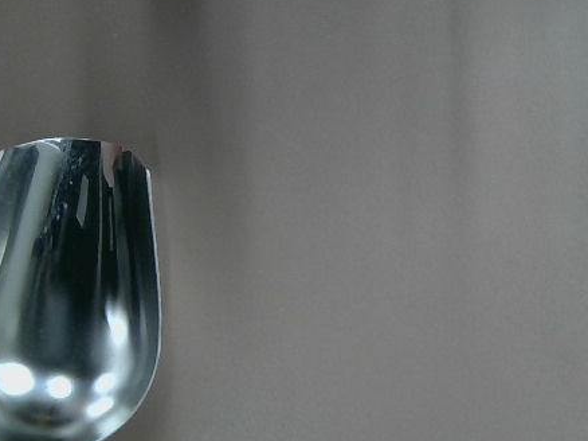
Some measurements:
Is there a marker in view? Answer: No, there is no marker in view.
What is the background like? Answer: It is a plain, greyish surface with soft shadows.
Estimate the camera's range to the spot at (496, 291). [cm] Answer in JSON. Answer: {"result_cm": 32.6}
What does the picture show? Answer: A shiny, rounded metal object that looks like a scoop is at the left edge, against a plain grey surface.
